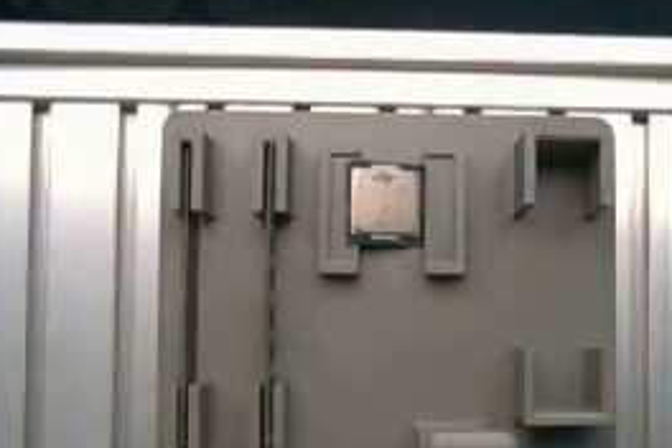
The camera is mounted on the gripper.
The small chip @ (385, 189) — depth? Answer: 45.3 centimeters
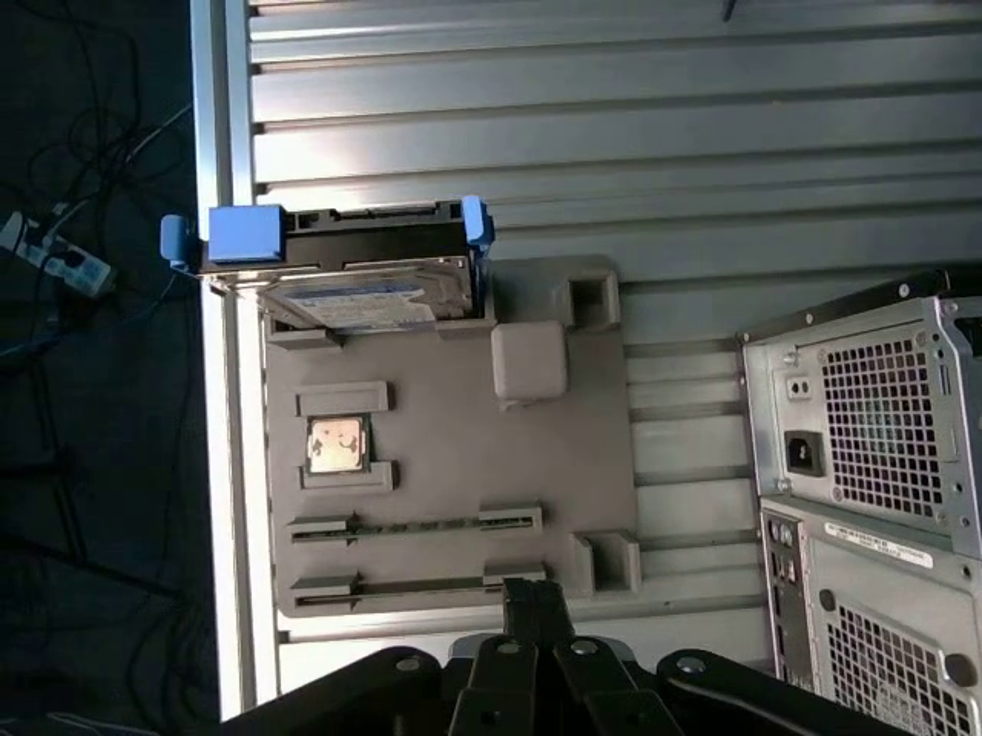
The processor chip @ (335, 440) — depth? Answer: 35.6 centimeters
